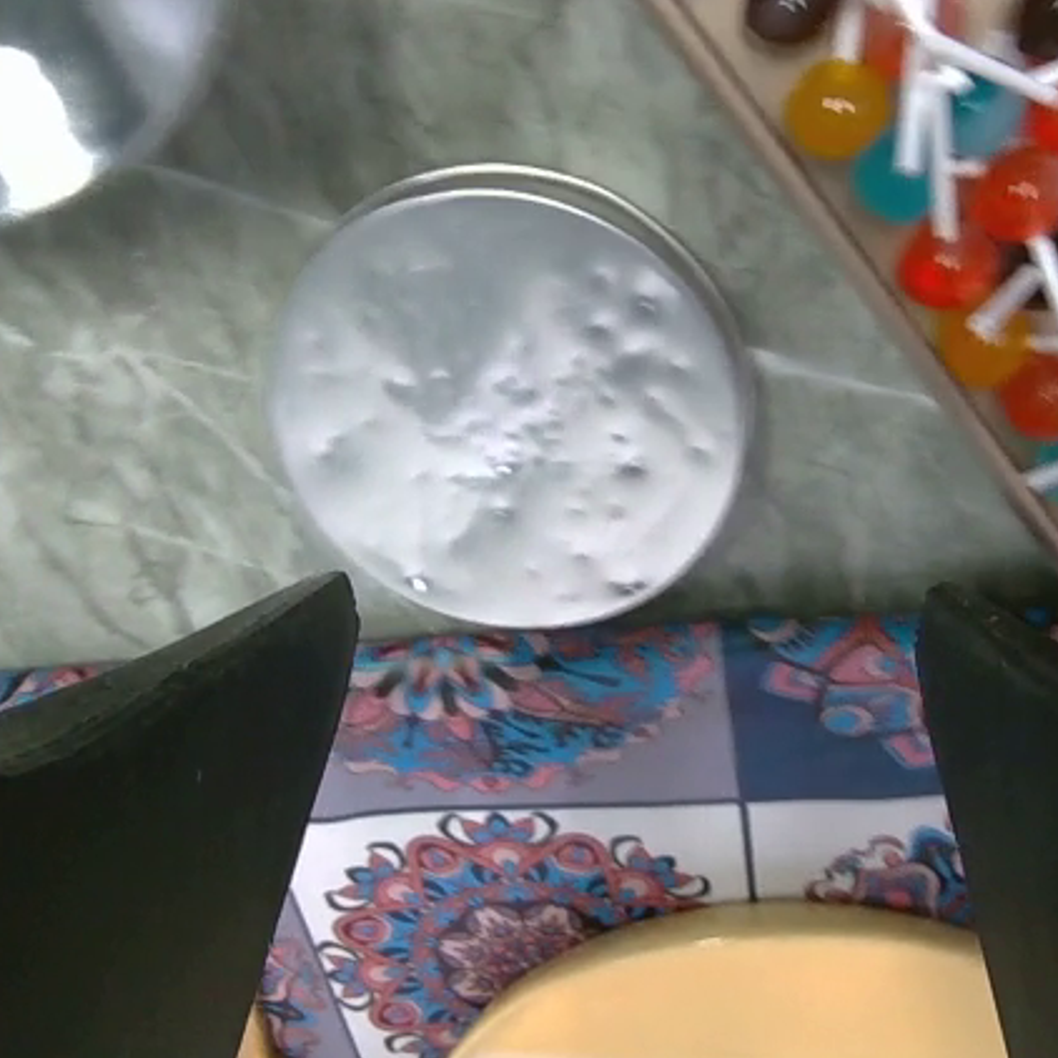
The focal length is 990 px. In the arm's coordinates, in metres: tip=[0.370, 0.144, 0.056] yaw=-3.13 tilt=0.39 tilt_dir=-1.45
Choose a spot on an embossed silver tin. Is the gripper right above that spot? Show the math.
Embossed silver tin: at (512, 397)
Spot straight below the gripper: (644, 499)
Error right in the image ≈ -0.022 m
Error up in the image ≈ 0.019 m
Image right, in the arm's axes = (cos(yaw), sin(yaw)) = (cos(-3.13), sin(-3.13)) = (-1.000, -0.012)
Image up, in the arm's axes = (-sin(yaw), cos(yaw)) = (0.012, -1.000)
Move = error right × image right + error up × image up = -0.022 × (-1.000, -0.012) + 0.019 × (0.012, -1.000) = (0.022, -0.019) m
New position = tip + move = (0.370, 0.144) + (0.022, -0.019) = (0.392, 0.125) m
Distance to move = √(0.022² + (-0.019)²) = 0.029 m
Lined up (within 0.02 m)? 0.029 ≥ 0.02, so no
